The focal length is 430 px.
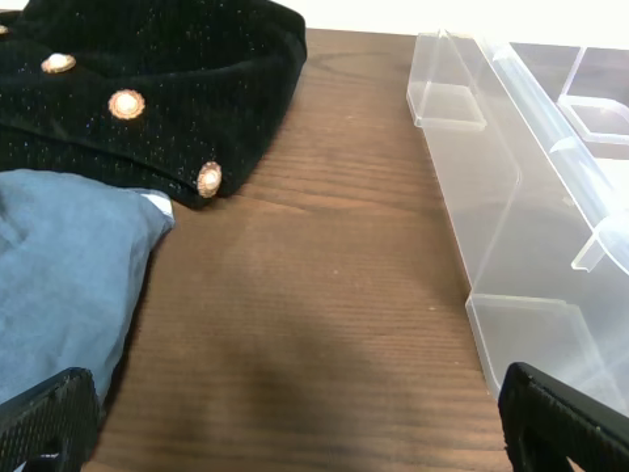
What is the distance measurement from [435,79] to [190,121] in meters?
0.203

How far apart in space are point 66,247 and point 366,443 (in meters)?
0.186

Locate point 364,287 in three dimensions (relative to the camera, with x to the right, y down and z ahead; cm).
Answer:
(3.2, 3.4, 28.0)

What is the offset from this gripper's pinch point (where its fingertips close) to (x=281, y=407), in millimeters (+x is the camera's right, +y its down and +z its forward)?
(-11, 55, 125)

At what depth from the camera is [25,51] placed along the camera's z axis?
0.301 metres

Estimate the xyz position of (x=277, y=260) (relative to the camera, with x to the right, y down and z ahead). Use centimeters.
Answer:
(-2.6, 1.6, 28.6)

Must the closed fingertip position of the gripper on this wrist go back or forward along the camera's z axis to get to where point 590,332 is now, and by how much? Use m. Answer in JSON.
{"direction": "forward", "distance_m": 0.077}

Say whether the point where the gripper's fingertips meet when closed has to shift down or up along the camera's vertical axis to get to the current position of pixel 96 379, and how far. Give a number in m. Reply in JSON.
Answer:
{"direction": "down", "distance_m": 0.033}

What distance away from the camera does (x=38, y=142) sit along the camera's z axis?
0.288 m

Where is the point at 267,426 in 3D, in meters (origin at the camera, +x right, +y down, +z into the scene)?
(-0.024, 0.096, 0.213)

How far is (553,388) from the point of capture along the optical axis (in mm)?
80

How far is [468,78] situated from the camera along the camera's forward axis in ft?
0.909

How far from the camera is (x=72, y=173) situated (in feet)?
0.846

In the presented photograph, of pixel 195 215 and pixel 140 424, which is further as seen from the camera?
pixel 195 215

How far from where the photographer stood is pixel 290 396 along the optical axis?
225mm

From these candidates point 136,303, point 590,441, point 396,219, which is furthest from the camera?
point 396,219

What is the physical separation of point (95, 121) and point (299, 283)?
0.172 m

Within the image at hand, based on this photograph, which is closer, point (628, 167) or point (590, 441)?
point (590, 441)

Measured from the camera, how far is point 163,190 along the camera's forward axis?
290mm

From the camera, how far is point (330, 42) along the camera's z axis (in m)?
0.534

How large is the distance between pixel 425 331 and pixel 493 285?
48 millimetres

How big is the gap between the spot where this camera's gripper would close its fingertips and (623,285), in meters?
0.127

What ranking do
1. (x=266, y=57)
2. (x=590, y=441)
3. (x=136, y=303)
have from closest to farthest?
(x=590, y=441)
(x=136, y=303)
(x=266, y=57)

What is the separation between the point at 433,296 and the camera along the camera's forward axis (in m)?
0.281

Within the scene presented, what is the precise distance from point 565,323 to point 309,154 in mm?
242

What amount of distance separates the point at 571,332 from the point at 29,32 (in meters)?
0.420

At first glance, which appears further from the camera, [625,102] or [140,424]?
[625,102]
